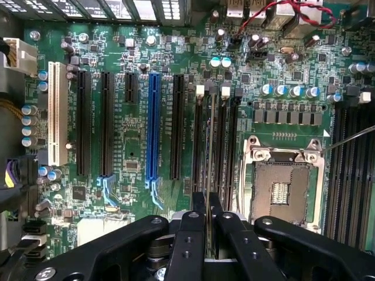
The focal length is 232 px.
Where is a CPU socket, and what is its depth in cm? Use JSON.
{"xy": [281, 187], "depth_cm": 20.8}
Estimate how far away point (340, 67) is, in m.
0.201
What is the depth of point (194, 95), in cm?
20.2
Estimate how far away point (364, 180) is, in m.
0.207
